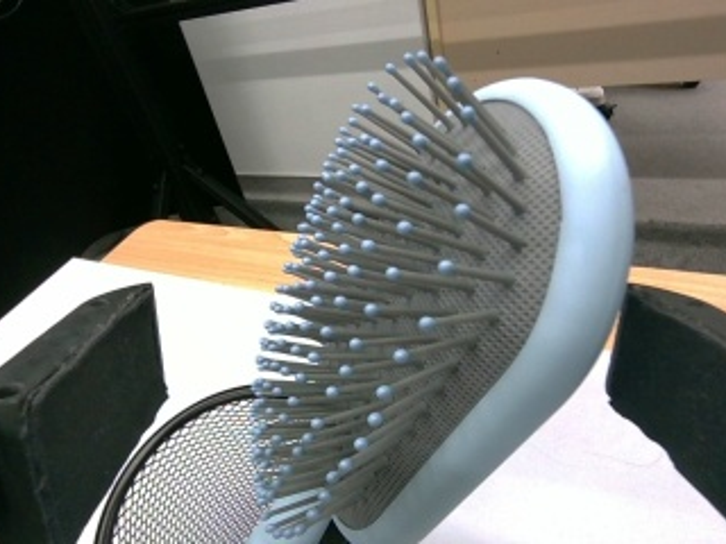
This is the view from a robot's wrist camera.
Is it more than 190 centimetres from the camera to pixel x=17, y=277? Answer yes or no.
no
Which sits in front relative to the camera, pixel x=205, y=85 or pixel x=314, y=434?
pixel x=314, y=434
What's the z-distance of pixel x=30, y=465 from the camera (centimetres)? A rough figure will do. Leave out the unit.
6
